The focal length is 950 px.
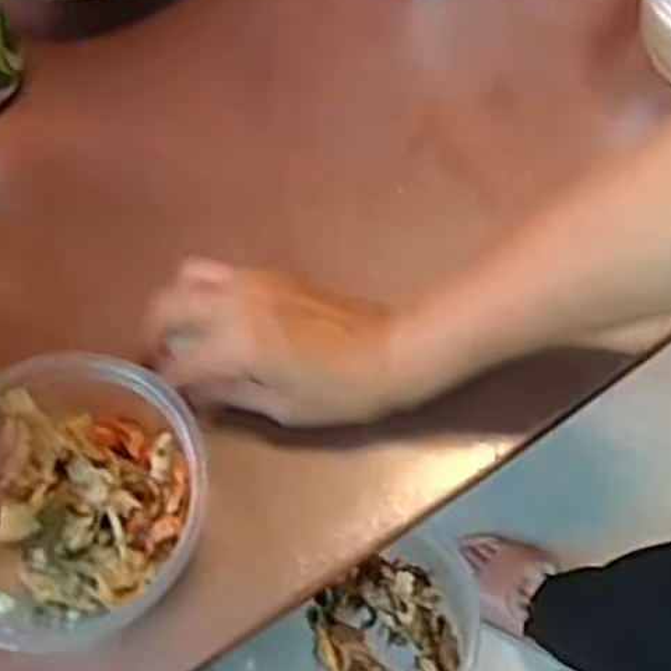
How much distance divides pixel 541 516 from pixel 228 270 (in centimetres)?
82.1

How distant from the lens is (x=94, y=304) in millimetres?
489

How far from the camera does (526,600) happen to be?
107.0 cm

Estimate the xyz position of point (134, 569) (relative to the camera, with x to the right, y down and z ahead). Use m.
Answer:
(-0.083, 0.097, 0.403)

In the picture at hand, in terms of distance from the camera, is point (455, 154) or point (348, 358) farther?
point (455, 154)

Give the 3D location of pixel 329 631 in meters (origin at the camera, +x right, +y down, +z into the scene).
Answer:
(-0.003, 0.151, 0.493)

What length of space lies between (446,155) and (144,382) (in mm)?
224

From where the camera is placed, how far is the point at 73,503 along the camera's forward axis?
40.8cm

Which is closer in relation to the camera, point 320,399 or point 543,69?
point 320,399

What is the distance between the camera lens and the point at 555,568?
1.10m

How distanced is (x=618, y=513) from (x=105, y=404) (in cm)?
88.5

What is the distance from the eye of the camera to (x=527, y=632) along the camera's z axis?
1067mm

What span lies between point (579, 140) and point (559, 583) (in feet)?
2.15

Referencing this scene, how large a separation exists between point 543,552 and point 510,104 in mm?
754

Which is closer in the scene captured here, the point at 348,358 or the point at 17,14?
the point at 348,358

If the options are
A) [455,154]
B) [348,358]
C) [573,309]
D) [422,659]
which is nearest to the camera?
[573,309]

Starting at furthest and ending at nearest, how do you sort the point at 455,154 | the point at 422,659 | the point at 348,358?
the point at 455,154 → the point at 422,659 → the point at 348,358

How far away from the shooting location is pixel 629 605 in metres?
0.86

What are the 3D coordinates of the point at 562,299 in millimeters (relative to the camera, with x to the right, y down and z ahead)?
(90, -14, 371)

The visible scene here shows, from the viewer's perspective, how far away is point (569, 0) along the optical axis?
1.845 feet

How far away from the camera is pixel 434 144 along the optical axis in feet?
1.74

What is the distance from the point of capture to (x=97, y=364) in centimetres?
41.0

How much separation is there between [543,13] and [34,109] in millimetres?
303
